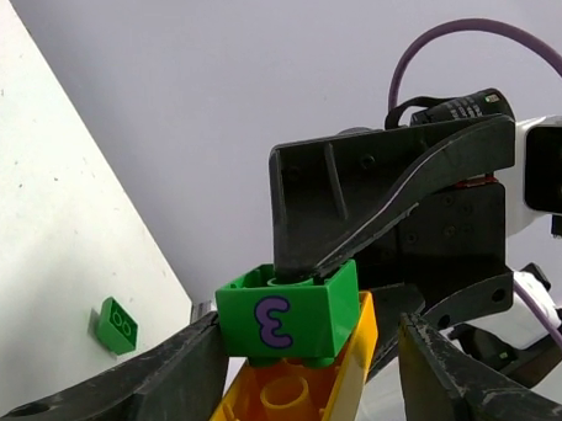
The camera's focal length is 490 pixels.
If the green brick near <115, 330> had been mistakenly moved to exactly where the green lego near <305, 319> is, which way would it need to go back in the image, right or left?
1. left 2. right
1. left
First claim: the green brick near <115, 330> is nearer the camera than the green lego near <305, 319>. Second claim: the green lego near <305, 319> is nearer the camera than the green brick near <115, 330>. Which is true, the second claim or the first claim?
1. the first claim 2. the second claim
2. the second claim
